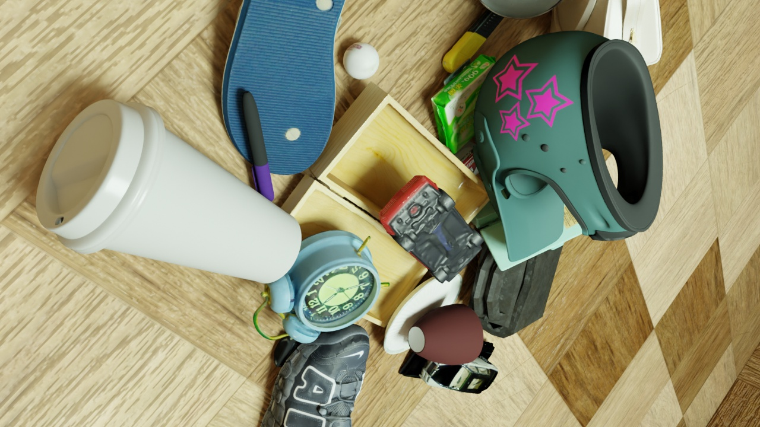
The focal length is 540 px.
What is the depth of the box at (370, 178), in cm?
68.9
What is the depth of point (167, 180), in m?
0.44
